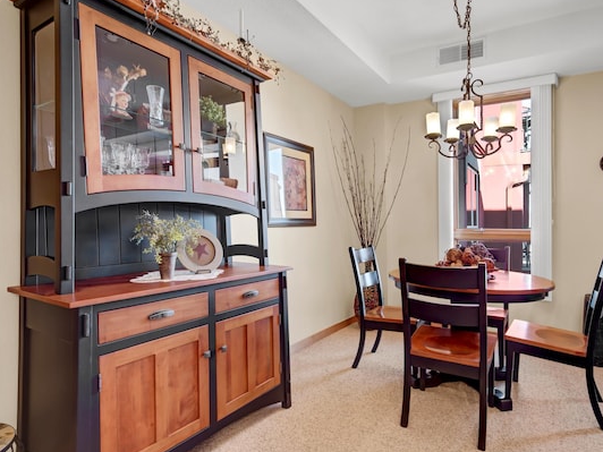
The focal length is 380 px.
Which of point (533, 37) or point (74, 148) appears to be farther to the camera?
point (533, 37)

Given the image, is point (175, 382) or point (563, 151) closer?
point (175, 382)

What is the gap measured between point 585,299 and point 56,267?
12.6 ft

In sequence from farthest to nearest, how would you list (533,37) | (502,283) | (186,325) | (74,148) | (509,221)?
(509,221)
(533,37)
(502,283)
(186,325)
(74,148)

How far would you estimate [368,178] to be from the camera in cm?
439

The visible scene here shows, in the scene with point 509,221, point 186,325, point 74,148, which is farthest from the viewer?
point 509,221

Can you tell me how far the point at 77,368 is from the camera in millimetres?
1428

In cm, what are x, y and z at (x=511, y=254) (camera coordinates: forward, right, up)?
(378, 218, -29)

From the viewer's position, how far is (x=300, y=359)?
3229mm

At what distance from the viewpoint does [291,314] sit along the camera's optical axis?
3370 millimetres

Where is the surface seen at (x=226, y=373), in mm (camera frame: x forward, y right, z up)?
(1999, -391, -771)

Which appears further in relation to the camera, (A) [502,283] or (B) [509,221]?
(B) [509,221]

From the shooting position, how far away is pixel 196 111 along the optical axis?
80.6 inches

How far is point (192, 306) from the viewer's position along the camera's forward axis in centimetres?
184

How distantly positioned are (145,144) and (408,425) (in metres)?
2.10

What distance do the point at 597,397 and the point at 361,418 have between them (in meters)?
1.57

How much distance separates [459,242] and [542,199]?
93 centimetres

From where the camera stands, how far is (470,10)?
2.90 metres

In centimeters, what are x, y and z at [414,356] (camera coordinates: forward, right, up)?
(214, 65, -75)

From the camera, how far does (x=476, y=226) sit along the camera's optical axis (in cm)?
401

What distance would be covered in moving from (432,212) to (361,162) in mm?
1010

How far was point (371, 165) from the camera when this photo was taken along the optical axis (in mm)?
4362

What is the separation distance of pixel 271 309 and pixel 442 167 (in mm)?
2684
